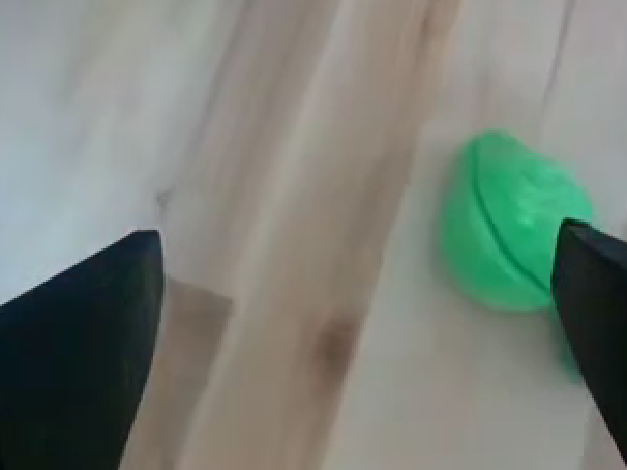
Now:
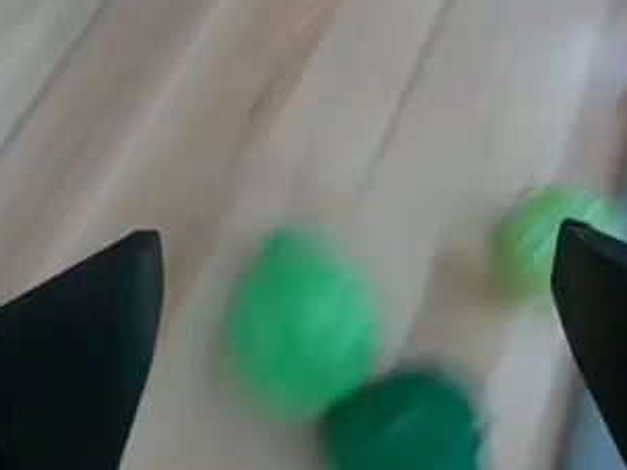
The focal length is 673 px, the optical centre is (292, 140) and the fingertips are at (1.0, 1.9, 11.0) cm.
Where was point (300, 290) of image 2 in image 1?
[504, 194]
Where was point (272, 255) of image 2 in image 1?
[469, 168]
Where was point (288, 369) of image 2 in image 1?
[506, 271]
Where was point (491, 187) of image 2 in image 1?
out of view
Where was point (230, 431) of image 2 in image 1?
[460, 341]
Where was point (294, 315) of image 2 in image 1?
[503, 218]
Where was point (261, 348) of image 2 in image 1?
[475, 256]
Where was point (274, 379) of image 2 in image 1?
[493, 284]
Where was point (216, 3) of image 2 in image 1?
out of view
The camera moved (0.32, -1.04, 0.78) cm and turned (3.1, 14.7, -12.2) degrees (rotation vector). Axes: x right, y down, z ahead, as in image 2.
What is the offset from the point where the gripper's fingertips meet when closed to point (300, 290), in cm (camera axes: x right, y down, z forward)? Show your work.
Match in image 1: (504, 194)
Lens distortion: small
With the camera's turn undone = (504, 194) rotated by (-3.1, -14.7, 12.2) degrees = (308, 252)
Parallax in y = 252 - 290 = -38 px
Pixels from centre = 252 - 140 = 112 px
Depth = (focal length * move down - pixels from centre * move ahead) / parallax = (673 * (-1.04) - 112 * 0.78) / (-38) = (-699.92 - 87.36) / (-38) = -787.28 / (-38) = 20.7 cm
Right of the camera = (x - centre x) * depth / focal length = (300 - 292) * 20.7 / 673 = 0.2 cm
Down from the camera = (y - centre y) * depth / focal length = (290 - 140) * 20.7 / 673 = 4.6 cm
Offset = (right, down, depth) - fingertips = (0.2, 4.6, 20.7) - (1.0, 1.9, 11.0) = (-0.8, 2.7, 9.7) cm
Would closing now pinch that exact spot? no
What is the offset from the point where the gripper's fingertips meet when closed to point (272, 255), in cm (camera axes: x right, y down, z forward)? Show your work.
Match in image 1: (469, 168)
Lens distortion: small
With the camera's turn undone = (469, 168) rotated by (-3.1, -14.7, 12.2) degrees = (281, 221)
Parallax in y = 221 - 255 = -34 px
Pixels from centre = 221 - 140 = 81 px
Depth = (focal length * move down - pixels from centre * move ahead) / parallax = (673 * (-1.04) - 81 * 0.78) / (-34) = (-699.92 - 63.18) / (-34) = -763.1 / (-34) = 22.4 cm
Right of the camera = (x - centre x) * depth / focal length = (272 - 292) * 22.4 / 673 = -0.7 cm
Down from the camera = (y - centre y) * depth / focal length = (255 - 140) * 22.4 / 673 = 3.8 cm
Offset = (right, down, depth) - fingertips = (-0.7, 3.8, 22.4) - (1.0, 1.9, 11.0) = (-1.7, 1.9, 11.4) cm
Would closing now pinch that exact spot? no
